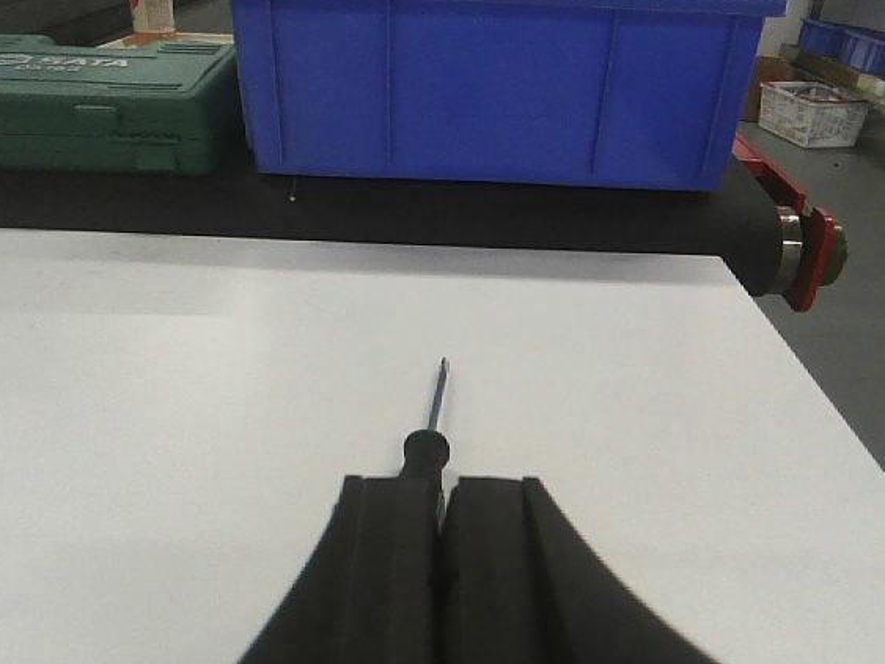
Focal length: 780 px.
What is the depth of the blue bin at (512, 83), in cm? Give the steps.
Real size ≈ 44.3 cm
Opposite edges: (242, 83), (747, 83)
Size in the image = 747 - 242 = 505 px
Depth = focal length × real size / size in the image = 780 × 44.3 / 505 = 68.4 cm
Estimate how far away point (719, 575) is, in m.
0.37
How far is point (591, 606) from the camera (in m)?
0.08
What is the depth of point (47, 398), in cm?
47.9
